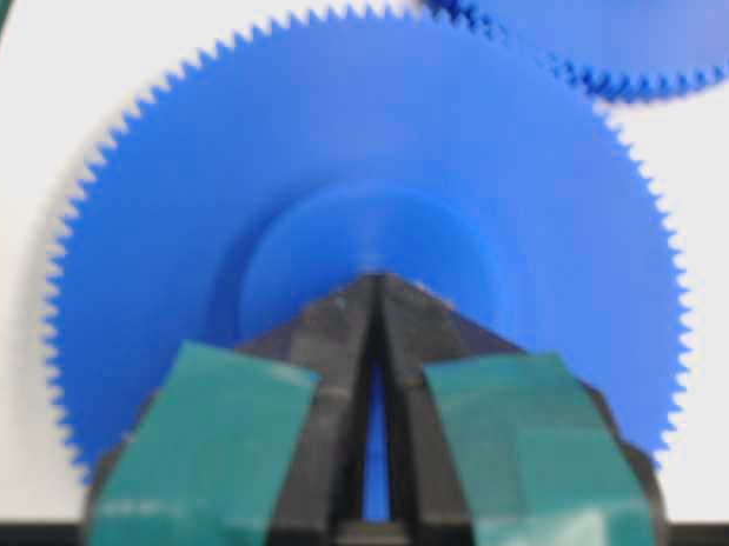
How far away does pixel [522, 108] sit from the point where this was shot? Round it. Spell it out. seventeen centimetres
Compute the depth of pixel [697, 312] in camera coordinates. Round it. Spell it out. eighteen centimetres
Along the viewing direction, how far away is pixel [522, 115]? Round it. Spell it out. seventeen centimetres
